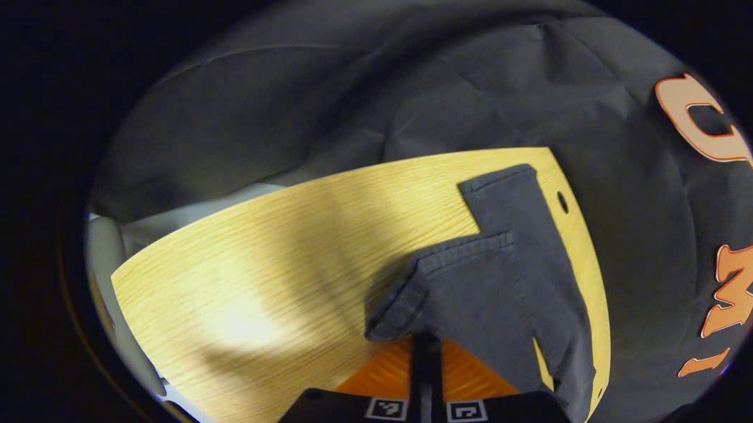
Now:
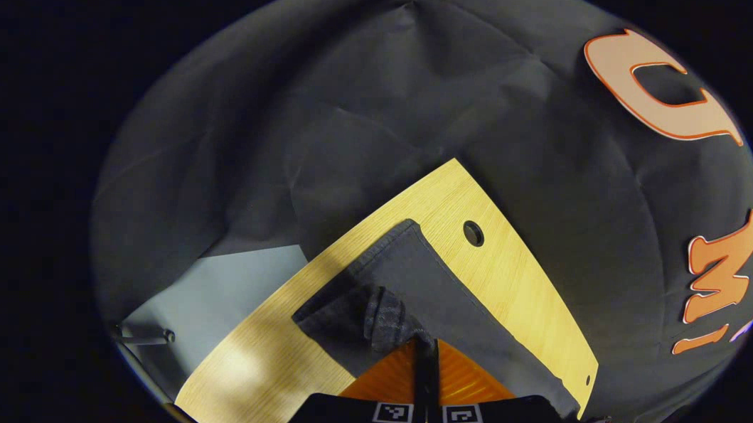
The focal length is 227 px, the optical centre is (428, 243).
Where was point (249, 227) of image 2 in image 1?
[326, 169]
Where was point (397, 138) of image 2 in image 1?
[505, 121]
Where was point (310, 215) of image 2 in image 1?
hidden
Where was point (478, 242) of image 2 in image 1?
[565, 212]
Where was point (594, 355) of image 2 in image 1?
[611, 369]
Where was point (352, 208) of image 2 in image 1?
hidden
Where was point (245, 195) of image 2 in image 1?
[343, 133]
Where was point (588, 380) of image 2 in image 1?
[599, 393]
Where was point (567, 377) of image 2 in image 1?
[595, 377]
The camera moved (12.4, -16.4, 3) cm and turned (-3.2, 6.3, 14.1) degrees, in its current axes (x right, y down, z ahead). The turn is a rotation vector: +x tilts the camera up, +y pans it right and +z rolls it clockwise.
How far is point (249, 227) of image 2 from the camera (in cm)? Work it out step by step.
Same point in image 1: (326, 169)
Lens distortion: too large to triangulate
Depth by eye ≈ 60.3 cm
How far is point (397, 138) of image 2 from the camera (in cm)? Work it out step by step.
Same point in image 1: (505, 121)
Lens distortion: too large to triangulate
Depth by eye ≈ 46.8 cm
